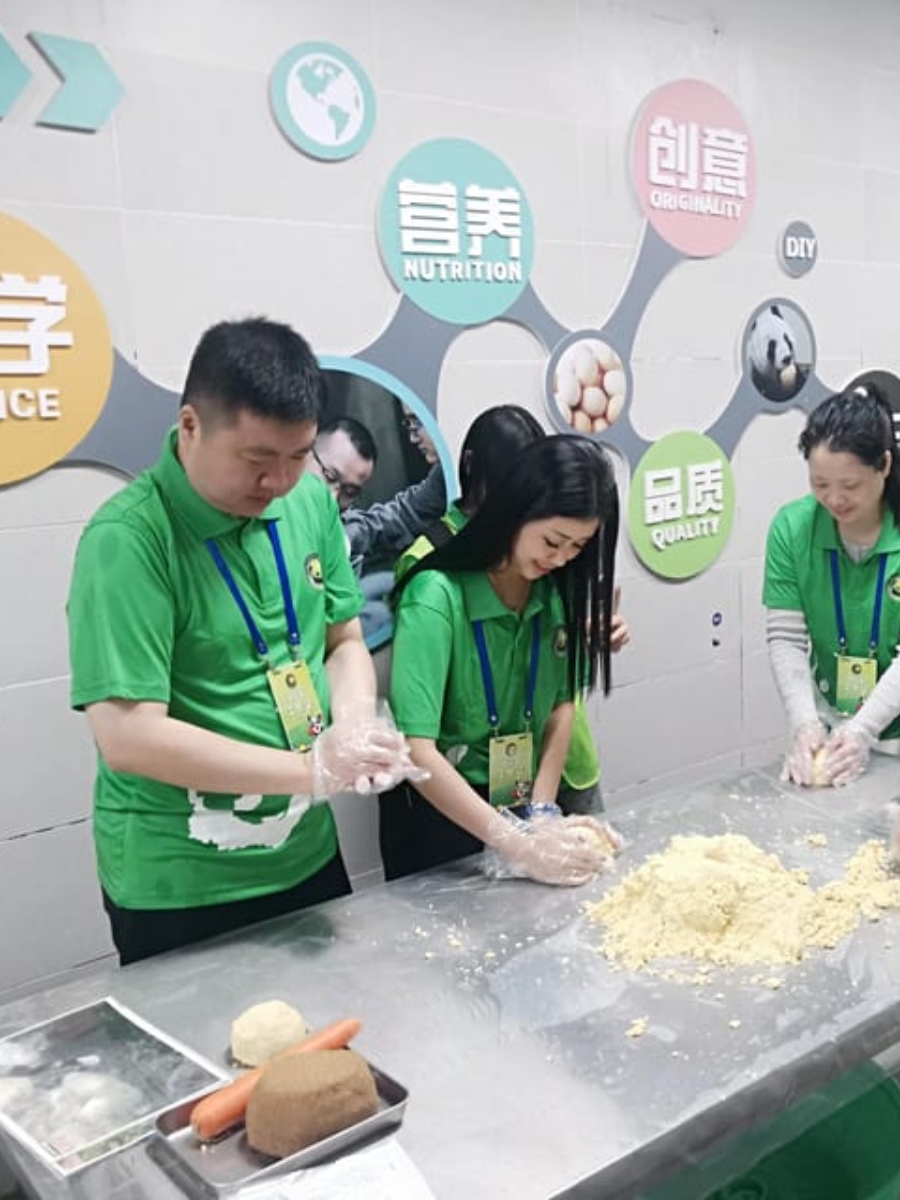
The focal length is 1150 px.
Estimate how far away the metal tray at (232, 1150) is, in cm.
119.1
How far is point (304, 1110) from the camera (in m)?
1.189
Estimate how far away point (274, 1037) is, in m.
1.346
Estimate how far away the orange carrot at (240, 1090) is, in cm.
122.4
